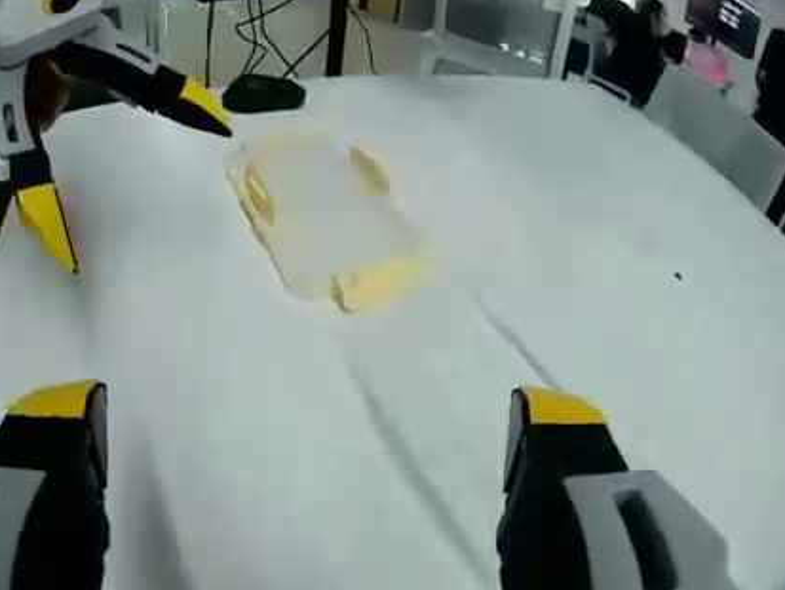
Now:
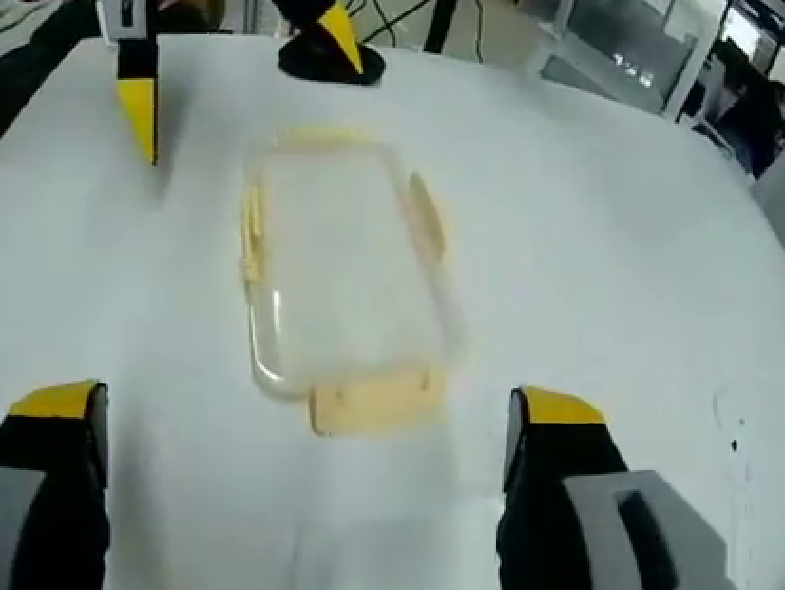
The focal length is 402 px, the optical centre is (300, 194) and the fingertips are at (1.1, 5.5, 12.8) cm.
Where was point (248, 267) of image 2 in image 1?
[259, 226]
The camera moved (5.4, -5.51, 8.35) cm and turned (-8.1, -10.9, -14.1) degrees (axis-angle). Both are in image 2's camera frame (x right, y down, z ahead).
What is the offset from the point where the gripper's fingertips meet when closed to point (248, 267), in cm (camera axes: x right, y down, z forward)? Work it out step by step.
Match in image 1: (259, 226)
Lens distortion: small
Corrected for the turn = (259, 226) rotated by (8.1, 10.9, 14.1) degrees = (336, 168)
Shift in y = 168 − 267 = -99 px
Pixels from centre = 168 − 194 = -26 px
Depth = (focal length × move down − pixels from centre × move ahead) ÷ shift = (402 × (-5.51) − (-26) × 8.35) ÷ (-99) = (-2215.02 − (-217.1)) ÷ (-99) = -1997.92 ÷ (-99) = 20.2 cm
Right of the camera = (x − centre x) × depth ÷ focal length = (248 − 300) × 20.2 ÷ 402 = -2.6 cm
Down from the camera = (y − centre y) × depth ÷ focal length = (267 − 194) × 20.2 ÷ 402 = 3.7 cm
From the fingertips = (right, down, depth) − fingertips = (-2.6, 3.7, 20.2) − (1.1, 5.5, 12.8) = (-3.7, -1.8, 7.4) cm
Between the fingers? no
